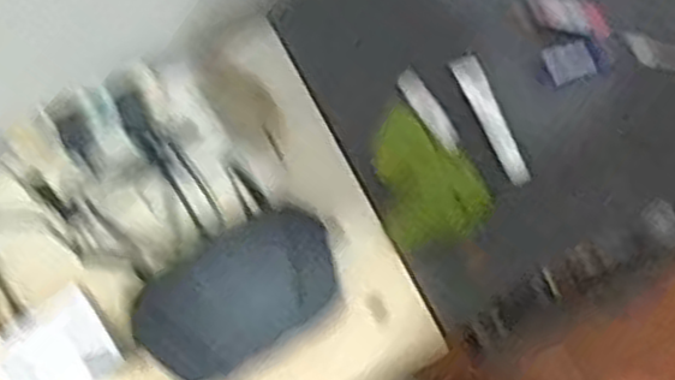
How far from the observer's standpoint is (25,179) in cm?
99.7

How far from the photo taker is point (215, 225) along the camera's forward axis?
0.980m

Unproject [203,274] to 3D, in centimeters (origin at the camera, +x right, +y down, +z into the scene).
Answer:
(-14.2, 9.0, 96.4)

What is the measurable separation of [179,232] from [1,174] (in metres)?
0.206

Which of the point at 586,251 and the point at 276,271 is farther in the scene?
the point at 586,251

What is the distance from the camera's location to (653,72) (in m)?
1.002

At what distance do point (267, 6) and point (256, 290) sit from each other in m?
0.315

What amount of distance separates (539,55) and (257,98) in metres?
0.313

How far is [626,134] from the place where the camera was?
103.6cm

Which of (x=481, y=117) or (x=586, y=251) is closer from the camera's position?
(x=481, y=117)

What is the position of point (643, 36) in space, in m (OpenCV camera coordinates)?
(0.336, -0.168, 0.995)

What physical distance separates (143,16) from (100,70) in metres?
0.080

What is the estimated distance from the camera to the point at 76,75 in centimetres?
105.4

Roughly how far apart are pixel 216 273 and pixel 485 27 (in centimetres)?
39.7

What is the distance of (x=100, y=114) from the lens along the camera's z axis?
974 mm

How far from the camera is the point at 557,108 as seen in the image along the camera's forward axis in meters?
1.027

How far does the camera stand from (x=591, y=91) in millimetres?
1017

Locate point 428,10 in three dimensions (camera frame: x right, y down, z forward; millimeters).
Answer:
(101, -199, 1010)

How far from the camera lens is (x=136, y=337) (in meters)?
0.939

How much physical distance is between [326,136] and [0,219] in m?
0.354
